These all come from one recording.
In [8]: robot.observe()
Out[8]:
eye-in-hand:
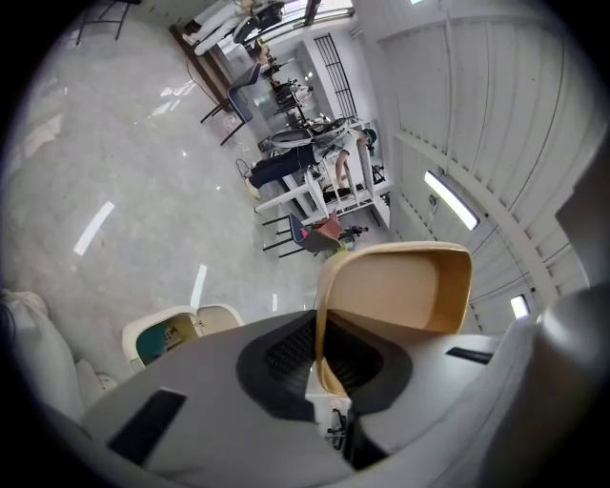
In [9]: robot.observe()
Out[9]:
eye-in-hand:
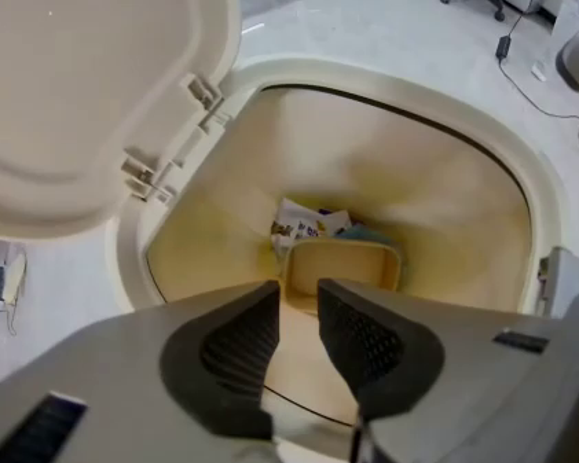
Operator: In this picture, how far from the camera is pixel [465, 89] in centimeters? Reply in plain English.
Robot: Somewhere near 47.6 cm.
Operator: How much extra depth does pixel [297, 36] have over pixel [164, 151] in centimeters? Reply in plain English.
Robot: Looks like 52.7 cm.
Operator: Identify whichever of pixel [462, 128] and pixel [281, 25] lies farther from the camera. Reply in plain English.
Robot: Farther: pixel [281, 25]
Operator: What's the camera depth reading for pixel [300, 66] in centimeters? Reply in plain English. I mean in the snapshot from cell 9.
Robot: Close to 12.2 cm.
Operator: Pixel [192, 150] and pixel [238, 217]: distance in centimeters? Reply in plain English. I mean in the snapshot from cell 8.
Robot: I'd say 74.8 cm.
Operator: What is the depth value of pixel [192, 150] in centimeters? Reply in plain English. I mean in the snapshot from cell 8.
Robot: 88.1 cm.
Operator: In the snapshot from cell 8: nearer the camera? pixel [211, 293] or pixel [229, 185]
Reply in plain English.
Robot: Pixel [211, 293].
